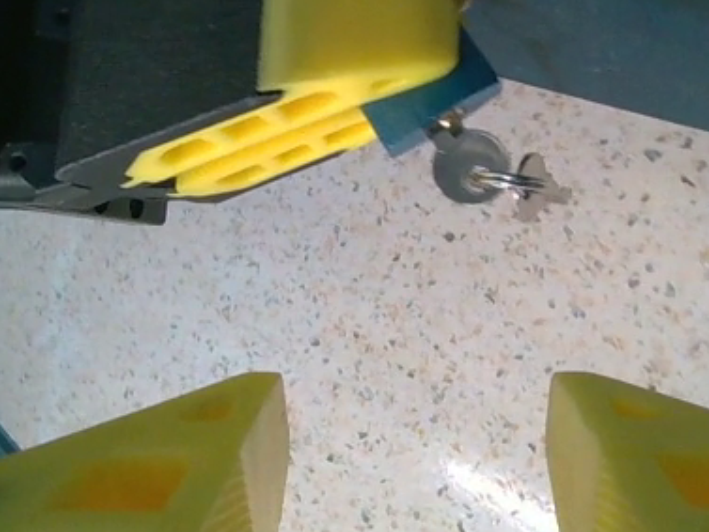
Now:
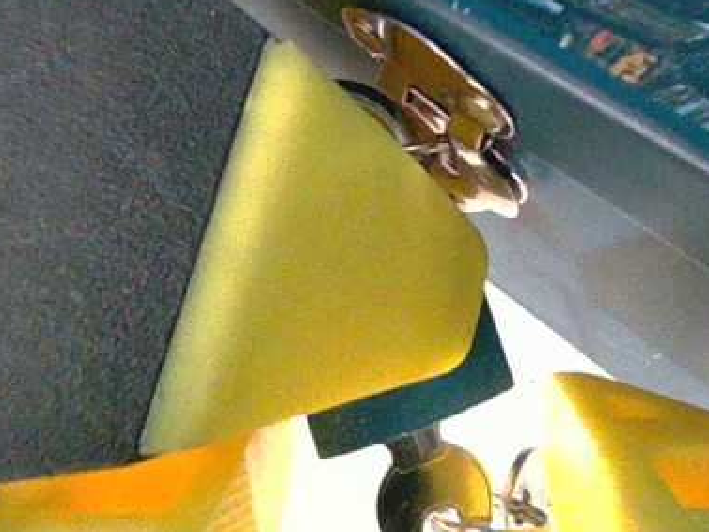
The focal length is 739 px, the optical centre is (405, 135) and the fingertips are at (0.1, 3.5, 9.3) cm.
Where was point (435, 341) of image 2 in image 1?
[427, 46]
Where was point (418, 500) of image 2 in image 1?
[458, 167]
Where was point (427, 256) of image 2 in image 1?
out of view
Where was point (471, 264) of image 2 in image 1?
[432, 4]
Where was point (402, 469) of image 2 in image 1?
[443, 151]
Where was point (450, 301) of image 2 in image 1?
[431, 22]
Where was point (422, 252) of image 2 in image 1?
out of view
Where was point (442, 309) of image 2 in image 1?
[427, 25]
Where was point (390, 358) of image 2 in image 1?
[397, 50]
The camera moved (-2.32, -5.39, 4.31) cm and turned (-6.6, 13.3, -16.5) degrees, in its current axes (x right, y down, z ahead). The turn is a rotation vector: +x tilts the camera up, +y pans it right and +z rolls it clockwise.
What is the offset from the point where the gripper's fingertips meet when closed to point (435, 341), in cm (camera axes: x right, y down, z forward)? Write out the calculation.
Same point in image 1: (427, 46)
Lens distortion: small
Corrected for the turn = (427, 46) rotated by (6.6, -13.3, 16.5) degrees = (293, -58)
Parallax in y = -58 - 341 = -399 px
Pixels from centre = -58 - 135 = -193 px
Depth = (focal length * move down - pixels from centre * move ahead) / parallax = (739 * (-5.39) - (-193) * 4.31) / (-399) = (-3983.21 - (-831.83)) / (-399) = -3151.38 / (-399) = 7.9 cm
Right of the camera = (x - centre x) * depth / focal length = (435 - 405) * 7.9 / 739 = 0.3 cm
Down from the camera = (y - centre y) * depth / focal length = (341 - 135) * 7.9 / 739 = 2.2 cm
Offset = (right, down, depth) - fingertips = (0.3, 2.2, 7.9) - (0.1, 3.5, 9.3) = (0.2, -1.3, -1.4) cm
Would the fingertips close on that exact spot? maybe
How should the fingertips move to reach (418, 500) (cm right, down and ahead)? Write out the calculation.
Same point in image 1: (458, 167)
Lens distortion: small
Corrected for the turn = (458, 167) rotated by (6.6, -13.3, 16.5) degrees = (288, 71)
Parallax in y = 71 - 500 = -429 px
Pixels from centre = 71 - 135 = -64 px
Depth = (focal length * move down - pixels from centre * move ahead) / parallax = (739 * (-5.39) - (-64) * 4.31) / (-429) = (-3983.21 - (-275.84)) / (-429) = -3707.37 / (-429) = 8.6 cm
Right of the camera = (x - centre x) * depth / focal length = (418 - 405) * 8.6 / 739 = 0.2 cm
Down from the camera = (y - centre y) * depth / focal length = (500 - 135) * 8.6 / 739 = 4.2 cm
Offset = (right, down, depth) - fingertips = (0.2, 4.2, 8.6) - (0.1, 3.5, 9.3) = (0.1, 0.7, -0.7) cm
Would the fingertips close on that exact spot? yes
